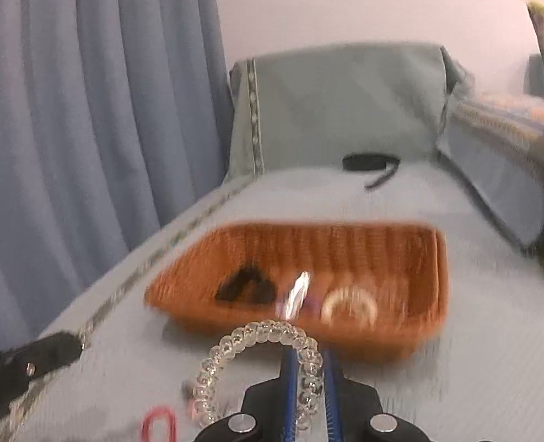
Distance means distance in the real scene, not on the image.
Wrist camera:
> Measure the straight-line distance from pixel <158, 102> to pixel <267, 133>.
About 44cm.
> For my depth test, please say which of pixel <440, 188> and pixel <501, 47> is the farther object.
Pixel <501, 47>.
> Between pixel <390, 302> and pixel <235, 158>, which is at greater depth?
Pixel <235, 158>.
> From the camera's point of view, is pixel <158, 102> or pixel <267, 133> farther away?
Pixel <267, 133>.
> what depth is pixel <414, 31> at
About 110cm.
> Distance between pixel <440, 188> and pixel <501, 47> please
About 85cm.
